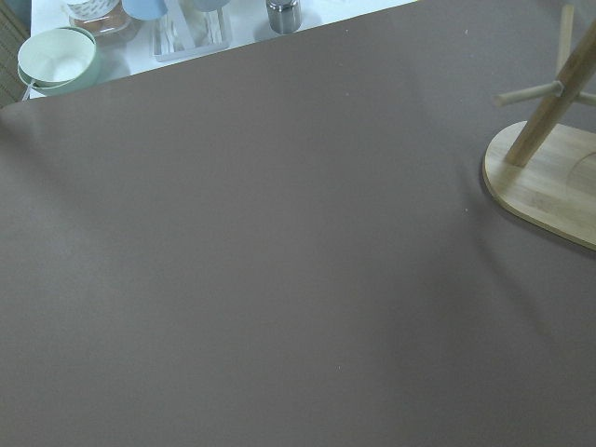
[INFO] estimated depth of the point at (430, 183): 50.4 cm
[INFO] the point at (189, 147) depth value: 55.6 cm
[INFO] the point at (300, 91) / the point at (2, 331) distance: 45.6 cm
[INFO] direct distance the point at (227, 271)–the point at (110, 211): 17.2 cm
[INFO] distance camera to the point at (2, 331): 48.3 cm
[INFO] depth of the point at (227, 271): 48.6 cm
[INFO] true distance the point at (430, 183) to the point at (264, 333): 25.5 cm
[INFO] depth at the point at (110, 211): 53.1 cm
